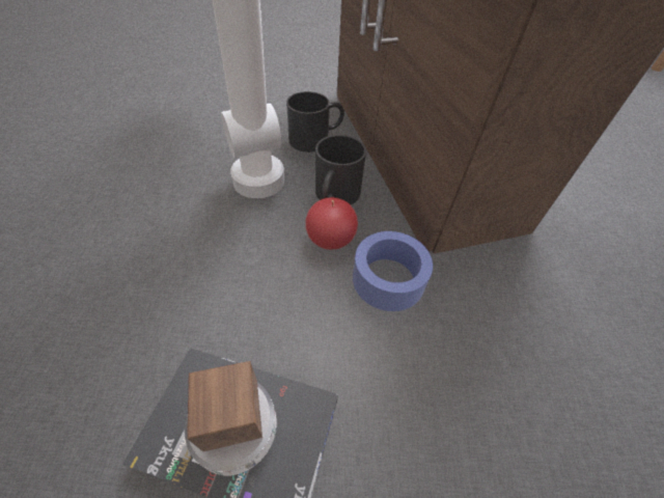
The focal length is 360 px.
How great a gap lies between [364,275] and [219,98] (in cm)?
62.0

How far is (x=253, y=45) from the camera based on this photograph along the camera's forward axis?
438 millimetres

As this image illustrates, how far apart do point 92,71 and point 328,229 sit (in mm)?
832

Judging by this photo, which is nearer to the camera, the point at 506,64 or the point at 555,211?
the point at 506,64

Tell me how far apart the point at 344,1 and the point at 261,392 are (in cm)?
71.5

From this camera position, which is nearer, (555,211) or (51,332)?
(51,332)

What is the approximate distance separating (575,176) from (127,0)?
58.45 inches

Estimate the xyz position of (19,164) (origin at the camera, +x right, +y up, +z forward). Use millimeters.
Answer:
(-579, 157, 661)

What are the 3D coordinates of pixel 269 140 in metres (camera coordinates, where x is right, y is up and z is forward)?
(-0.098, 0.169, 0.557)

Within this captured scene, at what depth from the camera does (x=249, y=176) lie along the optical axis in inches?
24.03

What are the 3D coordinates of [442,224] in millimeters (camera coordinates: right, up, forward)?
(160, 35, 516)

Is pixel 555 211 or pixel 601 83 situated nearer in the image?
pixel 601 83

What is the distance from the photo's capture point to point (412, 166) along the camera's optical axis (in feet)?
1.79

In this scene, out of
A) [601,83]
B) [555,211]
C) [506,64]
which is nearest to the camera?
[506,64]

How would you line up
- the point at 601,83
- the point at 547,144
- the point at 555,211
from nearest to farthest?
the point at 601,83, the point at 547,144, the point at 555,211

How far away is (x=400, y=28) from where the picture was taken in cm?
50.2

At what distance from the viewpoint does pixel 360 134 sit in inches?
29.40

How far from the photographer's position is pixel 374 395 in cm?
42.1

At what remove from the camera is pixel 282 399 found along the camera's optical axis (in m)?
0.39

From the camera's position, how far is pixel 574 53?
13.76 inches

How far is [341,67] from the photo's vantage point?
785 millimetres

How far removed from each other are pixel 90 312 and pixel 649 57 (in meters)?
0.73

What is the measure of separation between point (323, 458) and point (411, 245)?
0.29m
